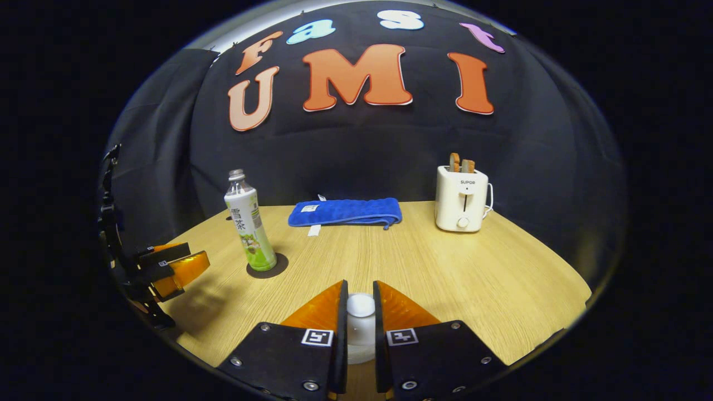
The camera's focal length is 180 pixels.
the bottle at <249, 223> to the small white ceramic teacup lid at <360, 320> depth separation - 16 cm
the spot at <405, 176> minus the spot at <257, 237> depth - 37 cm
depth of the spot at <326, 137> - 61 cm
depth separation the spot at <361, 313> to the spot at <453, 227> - 31 cm
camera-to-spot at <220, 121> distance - 59 cm
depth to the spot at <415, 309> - 10 cm
